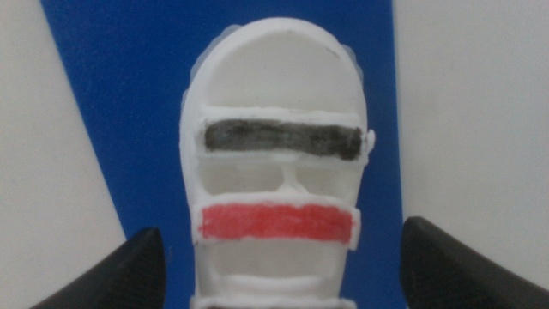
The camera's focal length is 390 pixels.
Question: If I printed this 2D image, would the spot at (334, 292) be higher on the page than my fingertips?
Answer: no

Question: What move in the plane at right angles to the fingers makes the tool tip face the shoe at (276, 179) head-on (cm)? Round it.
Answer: 0 centimetres to the left, 3 centimetres up

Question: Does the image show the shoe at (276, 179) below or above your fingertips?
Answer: above

